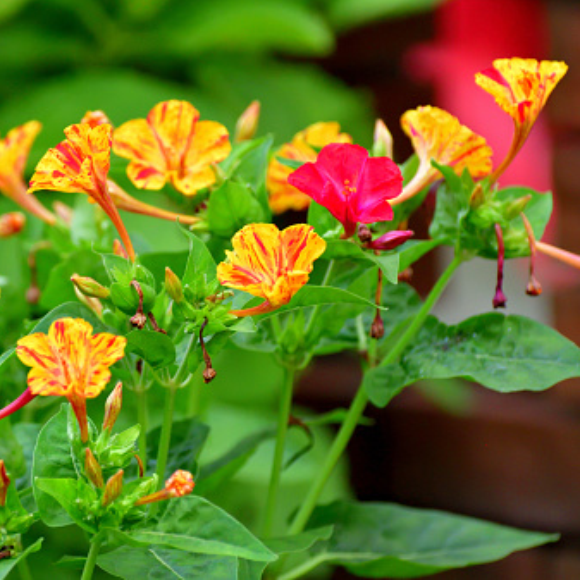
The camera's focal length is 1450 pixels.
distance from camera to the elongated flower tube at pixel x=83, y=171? 40.9 centimetres
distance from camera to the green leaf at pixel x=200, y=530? 38.5 centimetres
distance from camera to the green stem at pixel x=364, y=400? 45.9 centimetres
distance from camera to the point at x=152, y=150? 45.3 centimetres
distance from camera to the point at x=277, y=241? 38.5 centimetres
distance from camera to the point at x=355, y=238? 40.9 centimetres
